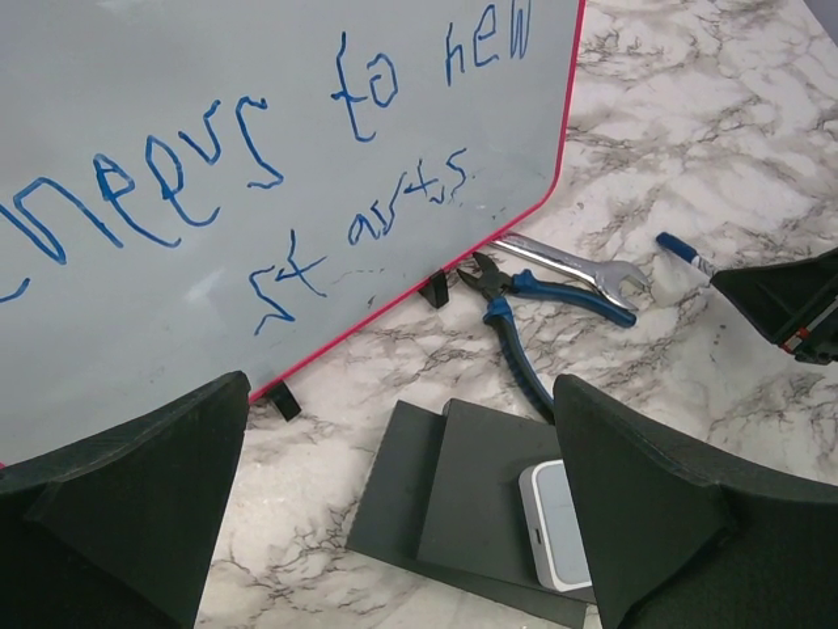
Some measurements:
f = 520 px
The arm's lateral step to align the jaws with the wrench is 16.3 centimetres right.
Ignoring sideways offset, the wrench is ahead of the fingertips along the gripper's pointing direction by 23.2 centimetres.
